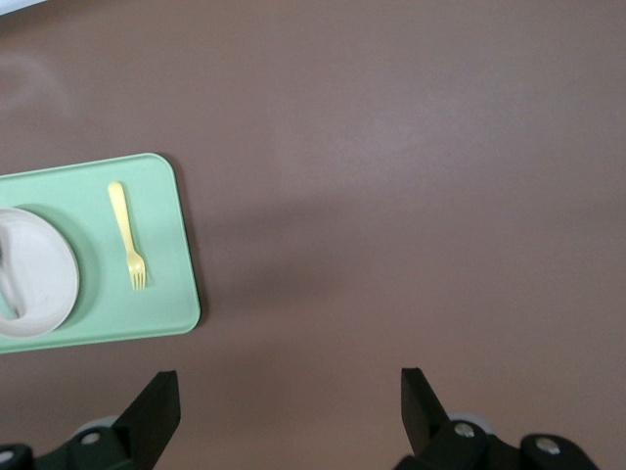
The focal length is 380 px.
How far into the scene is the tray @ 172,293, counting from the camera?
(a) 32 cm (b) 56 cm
(b) 56 cm
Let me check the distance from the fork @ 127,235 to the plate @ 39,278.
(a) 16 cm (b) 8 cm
(a) 16 cm
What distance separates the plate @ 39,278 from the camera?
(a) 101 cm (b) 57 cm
(b) 57 cm
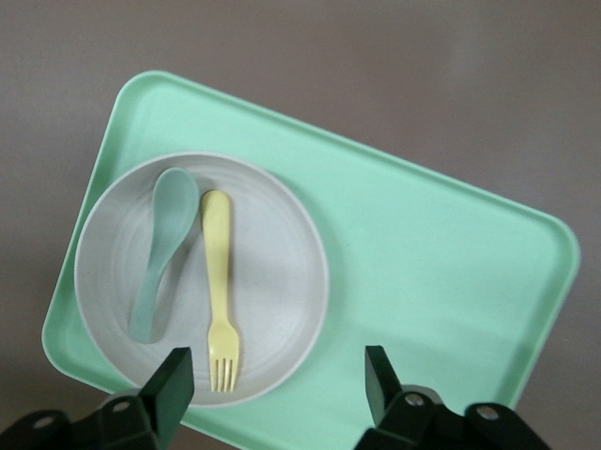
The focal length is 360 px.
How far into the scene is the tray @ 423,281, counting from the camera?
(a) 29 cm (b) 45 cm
(a) 29 cm
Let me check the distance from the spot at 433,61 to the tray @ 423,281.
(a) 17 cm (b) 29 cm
(a) 17 cm
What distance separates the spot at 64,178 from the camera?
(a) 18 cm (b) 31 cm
(b) 31 cm
